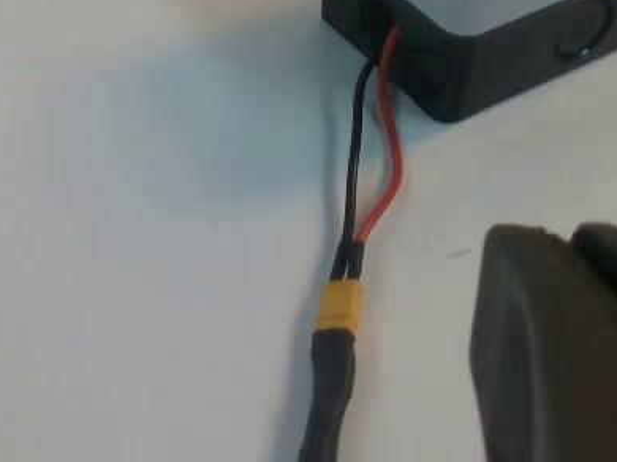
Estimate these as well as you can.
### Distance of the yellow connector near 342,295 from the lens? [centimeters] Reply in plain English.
From the lens, the yellow connector near 342,295 is about 25.3 cm away.

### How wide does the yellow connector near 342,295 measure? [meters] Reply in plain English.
In reality, the yellow connector near 342,295 is 0.010 m wide.

